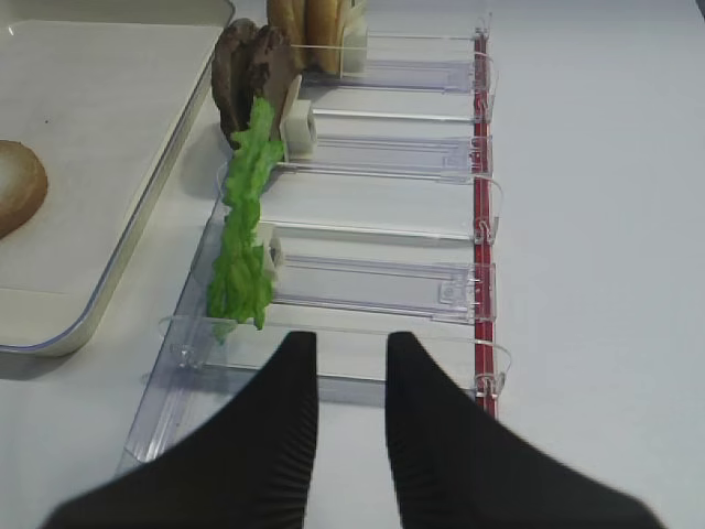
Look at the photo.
Determine if the red strip is positioned left of the end effector. Reply YES or NO.
NO.
Teleop check — nudging the hand 9 cm forward, would it still be short of the red strip? Reply YES or NO.
YES.
